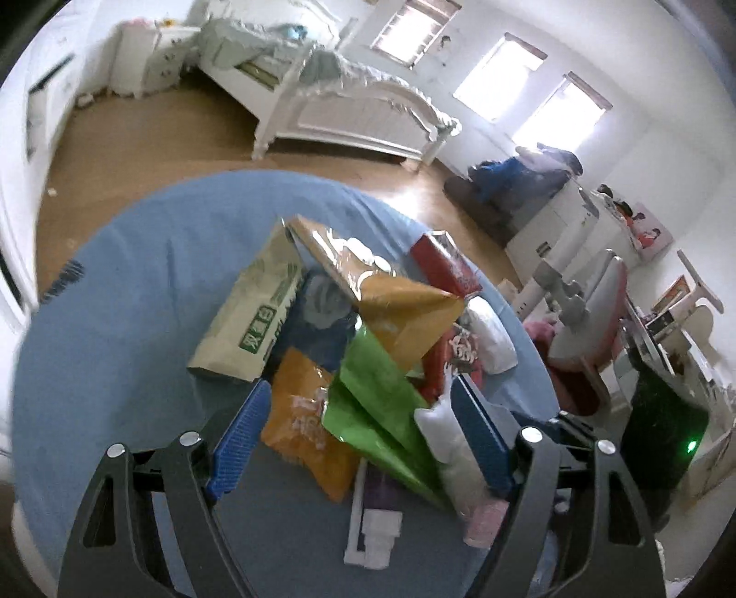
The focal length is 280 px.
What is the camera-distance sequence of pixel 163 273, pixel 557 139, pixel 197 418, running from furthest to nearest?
pixel 557 139
pixel 163 273
pixel 197 418

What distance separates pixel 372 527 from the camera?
13.1cm

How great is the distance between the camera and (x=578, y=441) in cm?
12.0

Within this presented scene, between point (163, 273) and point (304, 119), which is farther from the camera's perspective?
point (304, 119)

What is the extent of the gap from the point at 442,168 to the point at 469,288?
3674 millimetres

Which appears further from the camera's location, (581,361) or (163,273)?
(581,361)

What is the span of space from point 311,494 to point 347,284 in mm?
121

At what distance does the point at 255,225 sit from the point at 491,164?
9.635 ft

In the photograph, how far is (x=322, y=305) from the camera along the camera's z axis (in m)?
0.188

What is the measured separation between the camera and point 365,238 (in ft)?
0.969

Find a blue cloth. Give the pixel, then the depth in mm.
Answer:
[138,285], 140 mm

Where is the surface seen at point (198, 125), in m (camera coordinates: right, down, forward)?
(-1.026, -1.129, 1.279)

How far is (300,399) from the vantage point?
0.145m

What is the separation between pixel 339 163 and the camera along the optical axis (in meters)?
1.822

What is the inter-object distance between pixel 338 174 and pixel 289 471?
1831 mm

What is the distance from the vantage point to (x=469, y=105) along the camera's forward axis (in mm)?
2852

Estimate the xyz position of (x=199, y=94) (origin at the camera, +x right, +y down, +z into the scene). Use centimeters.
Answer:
(-132.9, -172.9, 154.0)

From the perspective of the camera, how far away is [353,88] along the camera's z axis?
1.223m
